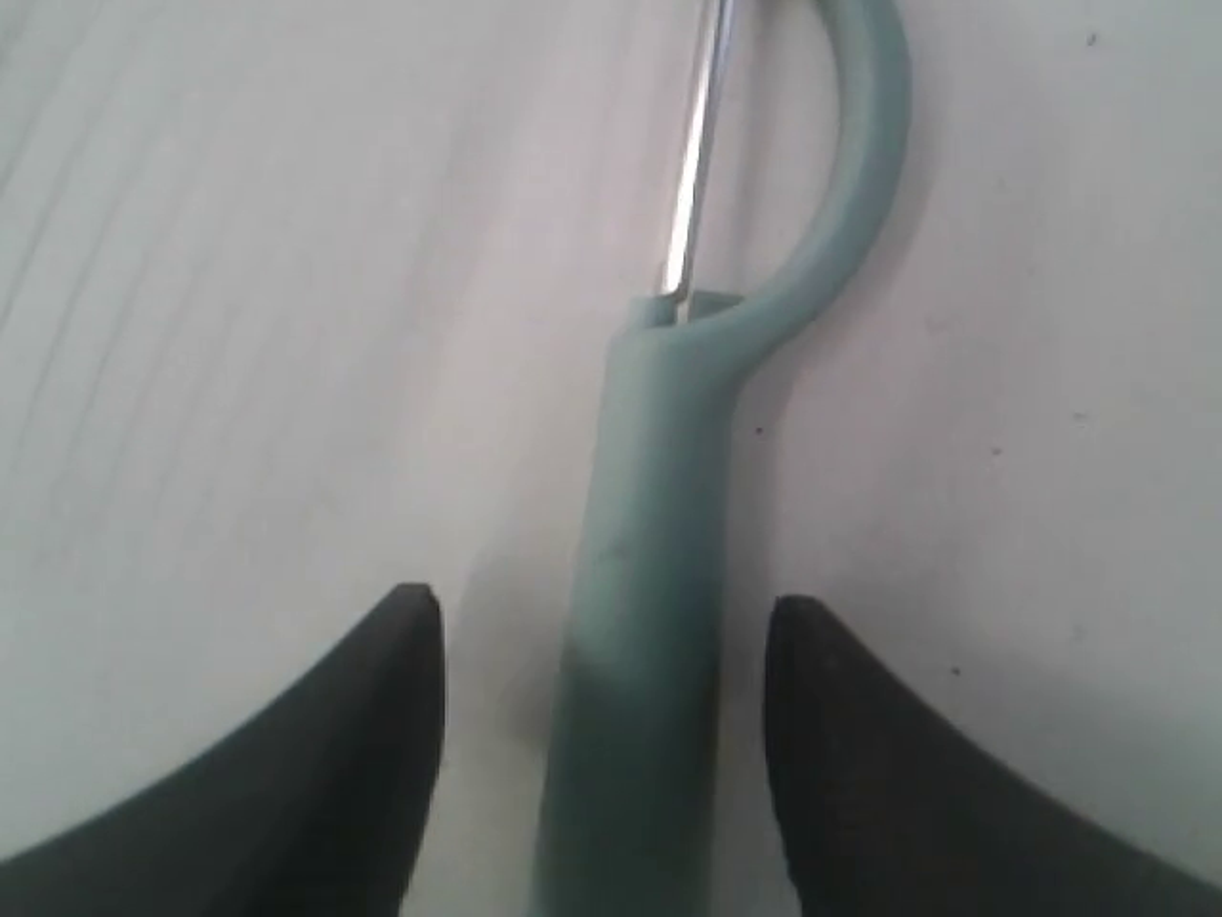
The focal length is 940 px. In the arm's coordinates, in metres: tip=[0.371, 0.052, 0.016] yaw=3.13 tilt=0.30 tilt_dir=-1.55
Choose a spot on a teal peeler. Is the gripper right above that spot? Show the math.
Teal peeler: pixel (661, 572)
Spot straight below the gripper: (603, 670)
Gap right in the picture: about 0.007 m
Gap up in the picture: about 0.014 m
Picture right, in the arm's axes = (cos(yaw), sin(yaw)) = (cos(3.13), sin(3.13)) = (-1.000, 0.012)
Picture up, in the arm's axes = (-sin(yaw), cos(yaw)) = (-0.012, -1.000)
Move = gap right * picture right + gap up * picture up = 0.007 * (-1.000, 0.012) + 0.014 * (-0.012, -1.000) = (-0.007, -0.014) m
Target = tip + move = (0.371, 0.052) + (-0.007, -0.014) = (0.364, 0.038) m
Length of the move = sqrt((-0.007)^2 + (-0.014)^2) = 0.016 m
Lined up (within 0.02 m)? 0.016 < 0.02, so yes
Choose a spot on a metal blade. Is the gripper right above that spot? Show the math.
Metal blade: pixel (688, 172)
Spot straight below the gripper: (603, 670)
Gap right in the picture: about 0.010 m
Gap up in the picture: about 0.066 m
Picture right, in the arm's axes = (cos(yaw), sin(yaw)) = (cos(3.13), sin(3.13)) = (-1.000, 0.012)
Picture up, in the arm's axes = (-sin(yaw), cos(yaw)) = (-0.012, -1.000)
Move = gap right * picture right + gap up * picture up = 0.010 * (-1.000, 0.012) + 0.066 * (-0.012, -1.000) = (-0.011, -0.066) m
Target = tip + move = (0.371, 0.052) + (-0.011, -0.066) = (0.360, -0.014) m
Length of the move = sqrt((-0.011)^2 + (-0.066)^2) = 0.067 m
Lined up (within 0.02 m)? 0.067 >= 0.02, so no
